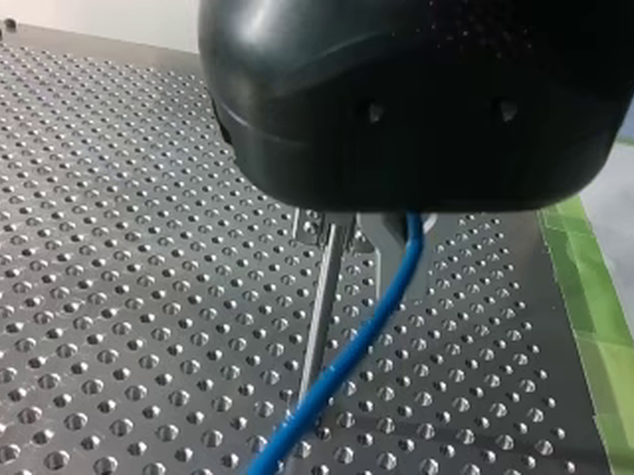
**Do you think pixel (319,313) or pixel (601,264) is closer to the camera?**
pixel (319,313)

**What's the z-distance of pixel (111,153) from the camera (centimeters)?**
46.9

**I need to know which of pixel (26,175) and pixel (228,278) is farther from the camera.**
pixel (26,175)

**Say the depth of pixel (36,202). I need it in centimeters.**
40.6

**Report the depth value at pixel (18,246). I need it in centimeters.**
36.7

